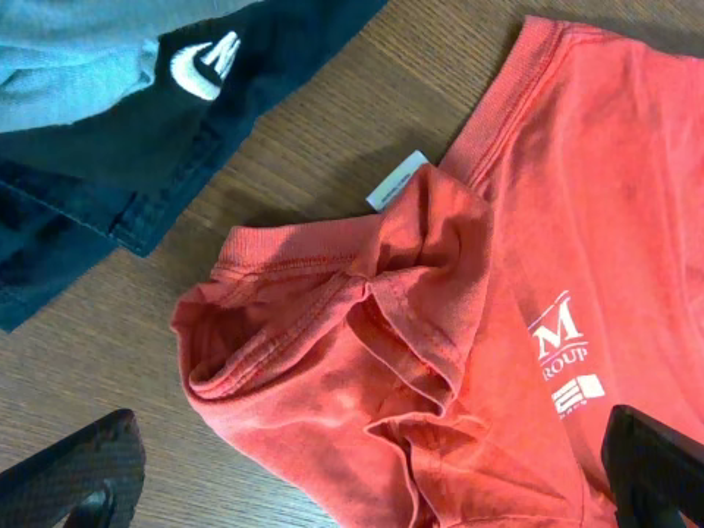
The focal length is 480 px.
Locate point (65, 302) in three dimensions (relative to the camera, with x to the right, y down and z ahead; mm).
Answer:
(-112, 15, 191)

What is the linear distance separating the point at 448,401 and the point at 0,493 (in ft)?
0.490

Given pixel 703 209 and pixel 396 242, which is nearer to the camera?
pixel 396 242

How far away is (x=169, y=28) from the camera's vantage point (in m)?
0.118

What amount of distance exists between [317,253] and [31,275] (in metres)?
0.104

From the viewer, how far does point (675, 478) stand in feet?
0.234

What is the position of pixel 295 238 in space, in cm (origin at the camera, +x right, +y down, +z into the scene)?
(-2.3, -1.1, 20.1)

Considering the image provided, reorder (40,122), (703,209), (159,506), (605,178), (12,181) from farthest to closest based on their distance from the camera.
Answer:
(703,209) > (605,178) > (159,506) > (12,181) > (40,122)

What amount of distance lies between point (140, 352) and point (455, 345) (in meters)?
0.130

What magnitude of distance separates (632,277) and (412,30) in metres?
0.175

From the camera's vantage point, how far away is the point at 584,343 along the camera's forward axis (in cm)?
25.3

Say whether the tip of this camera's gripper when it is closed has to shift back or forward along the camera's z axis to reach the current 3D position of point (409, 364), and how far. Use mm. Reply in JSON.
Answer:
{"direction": "forward", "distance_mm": 90}

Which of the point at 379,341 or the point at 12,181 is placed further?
the point at 379,341

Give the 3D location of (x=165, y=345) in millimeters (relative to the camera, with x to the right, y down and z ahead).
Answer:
(-78, 34, 203)

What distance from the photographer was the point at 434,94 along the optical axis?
0.213 metres

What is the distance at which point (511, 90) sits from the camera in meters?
0.218

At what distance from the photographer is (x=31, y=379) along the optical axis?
193 millimetres

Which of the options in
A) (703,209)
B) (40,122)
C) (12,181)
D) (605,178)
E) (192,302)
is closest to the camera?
(40,122)

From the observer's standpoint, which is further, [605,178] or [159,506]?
[605,178]

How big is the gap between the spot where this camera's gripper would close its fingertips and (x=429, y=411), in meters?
0.125

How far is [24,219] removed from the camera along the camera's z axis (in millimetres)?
162

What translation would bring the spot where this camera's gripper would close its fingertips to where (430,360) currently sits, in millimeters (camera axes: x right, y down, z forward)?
(26, 3, 88)

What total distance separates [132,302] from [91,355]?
27 millimetres

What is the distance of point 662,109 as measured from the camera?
23.1 cm

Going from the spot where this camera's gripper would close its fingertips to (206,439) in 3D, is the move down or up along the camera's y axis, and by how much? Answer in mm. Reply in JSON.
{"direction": "down", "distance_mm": 44}

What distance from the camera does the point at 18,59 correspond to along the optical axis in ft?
0.384

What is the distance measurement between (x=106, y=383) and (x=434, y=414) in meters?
0.139
